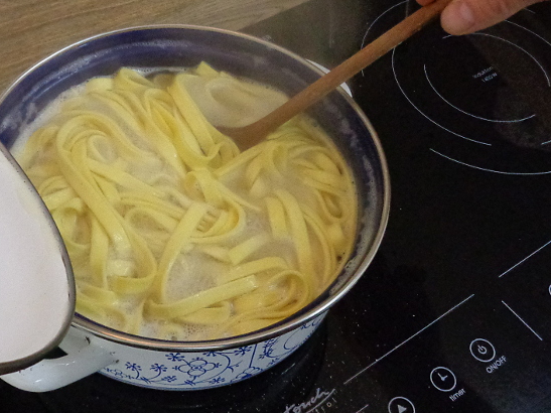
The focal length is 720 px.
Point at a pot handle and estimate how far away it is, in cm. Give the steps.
Location: (61, 369)
Edges: (9, 384), (112, 354)
Size in pixels = sqrt((112 - 9)^2 + (384 - 354)^2) = 107 px
True size: about 5.1 cm
Distance = focal length * true size / size in pixels = 720 * 5.1 / 107 = 34.3 cm
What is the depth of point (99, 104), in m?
0.470
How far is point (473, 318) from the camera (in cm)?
44.3
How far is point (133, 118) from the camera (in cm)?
46.9
